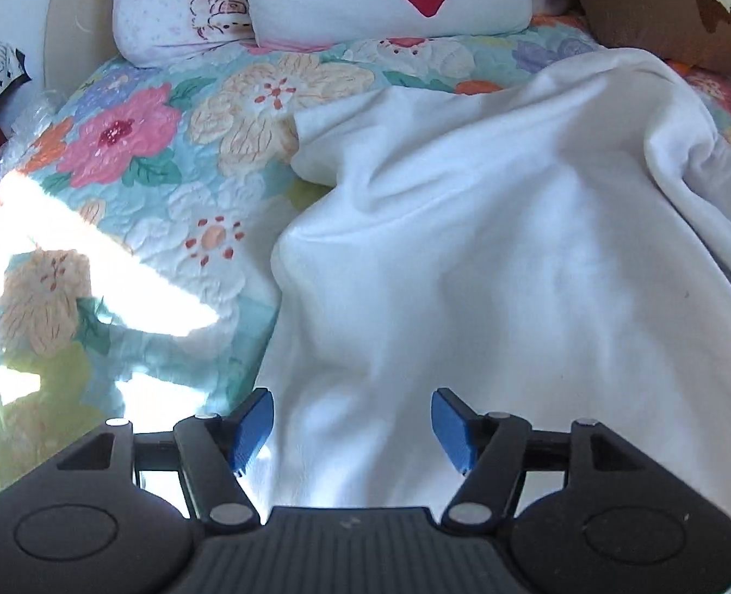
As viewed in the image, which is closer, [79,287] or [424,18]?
[79,287]

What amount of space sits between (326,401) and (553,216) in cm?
18.1

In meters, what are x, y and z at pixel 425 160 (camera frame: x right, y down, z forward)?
(0.040, -0.091, 0.257)

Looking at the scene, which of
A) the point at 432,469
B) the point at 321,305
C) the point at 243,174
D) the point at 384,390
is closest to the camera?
the point at 432,469

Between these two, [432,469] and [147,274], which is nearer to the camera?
[432,469]

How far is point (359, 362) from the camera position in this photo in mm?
204

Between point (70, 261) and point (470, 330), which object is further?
point (70, 261)

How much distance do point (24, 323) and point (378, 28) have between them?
0.440 m

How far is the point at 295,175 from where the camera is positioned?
302 millimetres

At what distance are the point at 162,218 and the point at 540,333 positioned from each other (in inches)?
10.75

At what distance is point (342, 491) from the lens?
16.8 cm

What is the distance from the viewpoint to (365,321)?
216 mm

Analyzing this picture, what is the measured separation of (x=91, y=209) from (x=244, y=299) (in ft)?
0.616

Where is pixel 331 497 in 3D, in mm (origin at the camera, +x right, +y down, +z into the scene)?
(-15, 90, 167)

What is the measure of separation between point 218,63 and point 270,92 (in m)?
0.119

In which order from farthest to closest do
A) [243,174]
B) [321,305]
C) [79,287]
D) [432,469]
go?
1. [243,174]
2. [79,287]
3. [321,305]
4. [432,469]

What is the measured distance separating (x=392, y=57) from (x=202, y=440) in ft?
1.290

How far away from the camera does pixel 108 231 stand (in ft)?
0.901

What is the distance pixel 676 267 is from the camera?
0.208 metres

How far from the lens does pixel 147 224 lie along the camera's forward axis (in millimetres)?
278

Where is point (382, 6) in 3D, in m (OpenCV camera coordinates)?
(0.022, -0.308, 0.350)

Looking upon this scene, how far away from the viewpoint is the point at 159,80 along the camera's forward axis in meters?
0.396

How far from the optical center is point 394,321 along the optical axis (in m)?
0.215
